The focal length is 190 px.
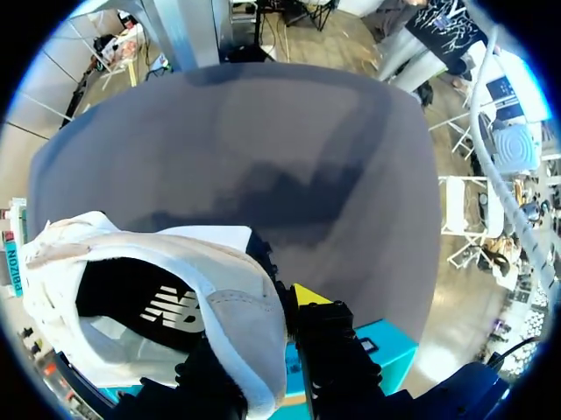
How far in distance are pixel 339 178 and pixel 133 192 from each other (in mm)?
415

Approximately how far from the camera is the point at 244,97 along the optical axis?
1.042 ft

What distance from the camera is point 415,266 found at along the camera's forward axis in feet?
1.23

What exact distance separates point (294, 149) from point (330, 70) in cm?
25.3

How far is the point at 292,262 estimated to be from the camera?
1.083 ft

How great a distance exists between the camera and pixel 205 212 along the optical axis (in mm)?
310

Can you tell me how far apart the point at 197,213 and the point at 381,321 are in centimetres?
48.7

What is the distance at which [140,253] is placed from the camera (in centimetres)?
7.3

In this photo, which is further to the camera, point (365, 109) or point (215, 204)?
point (365, 109)

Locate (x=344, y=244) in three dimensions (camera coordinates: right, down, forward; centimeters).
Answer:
(12.6, 5.9, 34.4)

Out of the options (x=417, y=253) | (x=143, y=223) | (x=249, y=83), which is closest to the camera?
(x=143, y=223)

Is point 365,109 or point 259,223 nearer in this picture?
point 259,223

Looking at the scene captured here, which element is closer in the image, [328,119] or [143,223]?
[143,223]

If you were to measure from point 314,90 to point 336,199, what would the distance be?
24.6 centimetres

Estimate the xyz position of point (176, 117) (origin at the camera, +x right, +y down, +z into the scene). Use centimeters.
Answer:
(-21.0, -19.8, 29.9)

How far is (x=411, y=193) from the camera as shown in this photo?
1.215 feet

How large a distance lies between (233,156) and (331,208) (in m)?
0.21

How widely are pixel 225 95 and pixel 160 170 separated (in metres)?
0.20

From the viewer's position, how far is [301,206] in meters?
0.33

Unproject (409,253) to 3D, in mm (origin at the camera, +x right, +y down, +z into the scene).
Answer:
(324, 97, 370)

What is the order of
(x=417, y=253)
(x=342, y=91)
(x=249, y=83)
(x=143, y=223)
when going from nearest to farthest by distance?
(x=143, y=223) < (x=249, y=83) < (x=342, y=91) < (x=417, y=253)

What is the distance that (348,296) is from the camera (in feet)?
1.14

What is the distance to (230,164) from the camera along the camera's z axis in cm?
31.5
